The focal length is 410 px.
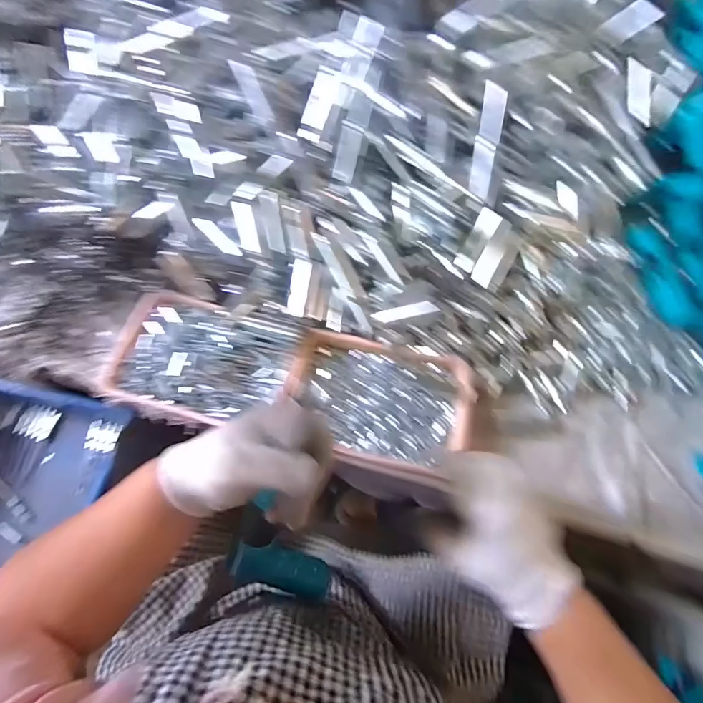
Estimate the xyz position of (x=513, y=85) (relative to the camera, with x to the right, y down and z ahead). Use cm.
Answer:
(18.3, -30.0, 46.2)

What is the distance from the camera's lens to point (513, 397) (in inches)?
19.92

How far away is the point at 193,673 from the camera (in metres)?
0.26

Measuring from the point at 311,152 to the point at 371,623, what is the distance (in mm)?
566

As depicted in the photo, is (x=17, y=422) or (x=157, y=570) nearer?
(x=157, y=570)

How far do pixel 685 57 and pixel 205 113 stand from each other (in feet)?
2.01

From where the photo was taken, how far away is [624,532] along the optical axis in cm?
45.5

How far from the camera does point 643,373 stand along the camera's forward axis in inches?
20.35

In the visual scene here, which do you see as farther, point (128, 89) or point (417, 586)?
point (417, 586)

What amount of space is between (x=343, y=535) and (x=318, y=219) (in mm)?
742

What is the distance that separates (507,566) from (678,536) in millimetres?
276

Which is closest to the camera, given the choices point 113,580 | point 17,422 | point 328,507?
point 113,580

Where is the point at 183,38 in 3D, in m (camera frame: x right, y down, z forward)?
(-0.190, -0.354, 0.463)

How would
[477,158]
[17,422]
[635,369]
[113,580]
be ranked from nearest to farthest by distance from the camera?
[113,580]
[477,158]
[635,369]
[17,422]

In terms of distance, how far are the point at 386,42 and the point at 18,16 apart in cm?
48.5

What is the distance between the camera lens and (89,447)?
30.09 inches

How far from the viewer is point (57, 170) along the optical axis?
0.51m

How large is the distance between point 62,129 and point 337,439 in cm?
51.5

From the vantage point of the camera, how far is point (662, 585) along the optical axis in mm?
469

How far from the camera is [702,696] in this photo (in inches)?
23.82

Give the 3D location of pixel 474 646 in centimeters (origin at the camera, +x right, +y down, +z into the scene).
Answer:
(15.0, 36.1, 50.3)

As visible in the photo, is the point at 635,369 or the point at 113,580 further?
the point at 635,369

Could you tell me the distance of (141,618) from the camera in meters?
0.49
